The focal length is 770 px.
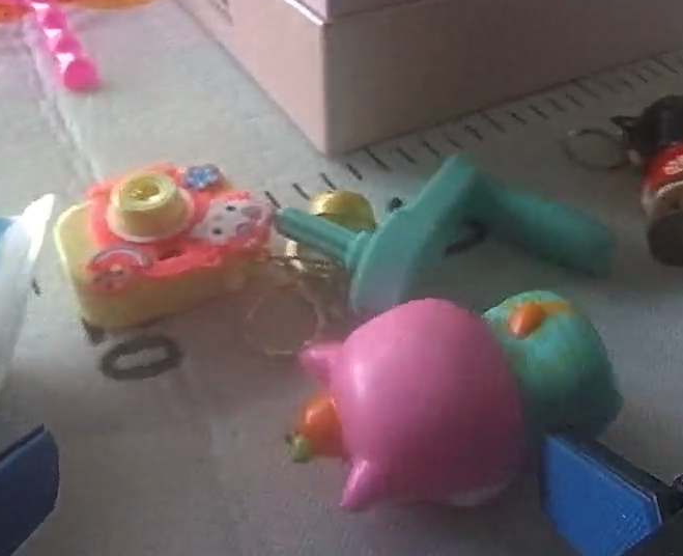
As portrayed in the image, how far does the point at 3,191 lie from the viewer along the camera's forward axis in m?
0.242

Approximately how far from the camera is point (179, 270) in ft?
0.631

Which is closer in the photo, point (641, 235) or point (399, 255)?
point (399, 255)

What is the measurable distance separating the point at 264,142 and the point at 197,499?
135 mm

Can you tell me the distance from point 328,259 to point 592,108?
13.7cm

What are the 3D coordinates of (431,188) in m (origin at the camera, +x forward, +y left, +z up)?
(0.213, -0.025, 0.025)

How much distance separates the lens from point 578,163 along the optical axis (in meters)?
0.253

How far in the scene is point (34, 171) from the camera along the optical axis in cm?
25.0

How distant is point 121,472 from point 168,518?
0.017 meters

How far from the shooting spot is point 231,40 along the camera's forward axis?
29.0 cm

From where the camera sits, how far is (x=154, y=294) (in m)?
0.194

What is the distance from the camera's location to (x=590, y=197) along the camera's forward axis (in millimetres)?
240

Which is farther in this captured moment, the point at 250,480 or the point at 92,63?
the point at 92,63

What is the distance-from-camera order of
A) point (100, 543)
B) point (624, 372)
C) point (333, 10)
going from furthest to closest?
point (333, 10)
point (624, 372)
point (100, 543)

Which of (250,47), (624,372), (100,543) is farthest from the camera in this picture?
(250,47)

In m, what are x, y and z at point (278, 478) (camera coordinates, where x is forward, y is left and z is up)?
(0.169, 0.014, -0.045)

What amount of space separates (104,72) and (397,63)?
127 millimetres

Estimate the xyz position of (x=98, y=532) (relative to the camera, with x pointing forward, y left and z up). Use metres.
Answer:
(0.157, 0.052, -0.056)

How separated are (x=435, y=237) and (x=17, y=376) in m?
0.116

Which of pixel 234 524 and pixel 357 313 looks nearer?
pixel 234 524

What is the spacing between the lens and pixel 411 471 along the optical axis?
0.144 m

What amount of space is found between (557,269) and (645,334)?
33 mm

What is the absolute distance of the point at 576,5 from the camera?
0.859ft
